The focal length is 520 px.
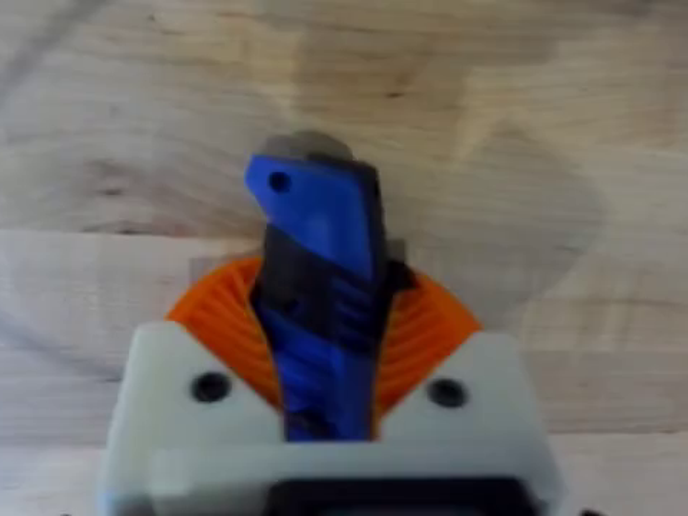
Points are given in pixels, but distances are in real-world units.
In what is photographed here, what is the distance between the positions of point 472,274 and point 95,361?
6.01 inches

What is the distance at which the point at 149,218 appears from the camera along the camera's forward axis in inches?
7.18

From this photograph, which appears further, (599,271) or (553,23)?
(599,271)

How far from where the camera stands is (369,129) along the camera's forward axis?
18.6 centimetres

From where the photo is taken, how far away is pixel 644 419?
26.6cm

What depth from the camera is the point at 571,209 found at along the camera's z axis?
21.4 cm

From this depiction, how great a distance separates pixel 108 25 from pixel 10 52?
0.03m

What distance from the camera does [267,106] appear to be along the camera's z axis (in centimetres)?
17.7

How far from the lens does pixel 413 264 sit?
8.25 inches

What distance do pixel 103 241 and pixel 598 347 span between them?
0.21 m

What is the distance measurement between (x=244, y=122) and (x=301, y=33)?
35mm

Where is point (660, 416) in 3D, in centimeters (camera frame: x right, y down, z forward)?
(15.5, 7.8, 26.7)

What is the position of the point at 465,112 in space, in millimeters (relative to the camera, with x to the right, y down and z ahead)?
(44, -53, 191)

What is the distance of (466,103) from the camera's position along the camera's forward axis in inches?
7.47

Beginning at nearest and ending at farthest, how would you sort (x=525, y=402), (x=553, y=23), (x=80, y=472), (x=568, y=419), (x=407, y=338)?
(x=525, y=402), (x=407, y=338), (x=553, y=23), (x=80, y=472), (x=568, y=419)

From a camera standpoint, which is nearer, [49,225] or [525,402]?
[525,402]

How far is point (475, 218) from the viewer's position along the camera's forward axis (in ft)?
0.68

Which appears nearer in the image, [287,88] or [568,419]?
[287,88]

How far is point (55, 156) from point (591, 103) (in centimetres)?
19.2

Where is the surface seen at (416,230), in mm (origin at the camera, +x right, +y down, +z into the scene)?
(28, -11, 204)

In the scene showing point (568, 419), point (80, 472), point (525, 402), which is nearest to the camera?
point (525, 402)

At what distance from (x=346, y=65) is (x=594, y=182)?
110 millimetres

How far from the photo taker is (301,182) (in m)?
0.18
